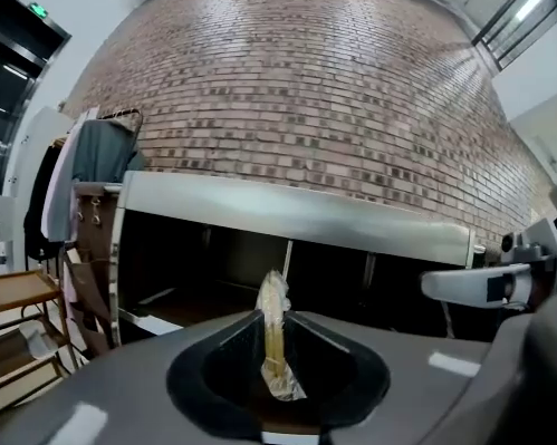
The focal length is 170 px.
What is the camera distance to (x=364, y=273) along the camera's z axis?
2.209 ft

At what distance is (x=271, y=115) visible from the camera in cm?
81.4

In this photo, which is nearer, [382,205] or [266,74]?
[382,205]

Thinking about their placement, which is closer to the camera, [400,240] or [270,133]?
[400,240]

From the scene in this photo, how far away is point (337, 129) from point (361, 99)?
285mm

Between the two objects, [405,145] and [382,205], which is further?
[405,145]

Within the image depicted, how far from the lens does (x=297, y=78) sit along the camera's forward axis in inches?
32.48

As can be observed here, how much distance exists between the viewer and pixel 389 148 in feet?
2.571

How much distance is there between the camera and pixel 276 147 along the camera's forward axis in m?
0.801

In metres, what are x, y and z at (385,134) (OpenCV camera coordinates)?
(0.589, -0.486, 0.789)

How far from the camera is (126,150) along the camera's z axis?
624 millimetres

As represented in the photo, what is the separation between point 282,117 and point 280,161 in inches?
10.02

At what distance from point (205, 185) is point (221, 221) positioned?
68 millimetres

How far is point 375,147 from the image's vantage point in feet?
2.580

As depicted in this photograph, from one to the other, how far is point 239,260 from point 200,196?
47.0 cm

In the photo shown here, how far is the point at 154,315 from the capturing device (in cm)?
30.1

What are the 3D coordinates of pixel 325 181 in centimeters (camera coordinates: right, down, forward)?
(22.4, -19.8, 78.3)
